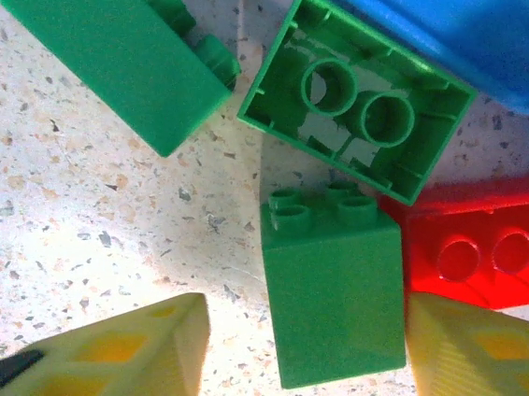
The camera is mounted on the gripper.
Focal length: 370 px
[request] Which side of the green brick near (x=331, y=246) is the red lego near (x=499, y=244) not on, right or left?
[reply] left
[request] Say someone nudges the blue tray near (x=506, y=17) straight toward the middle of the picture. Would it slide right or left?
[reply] left
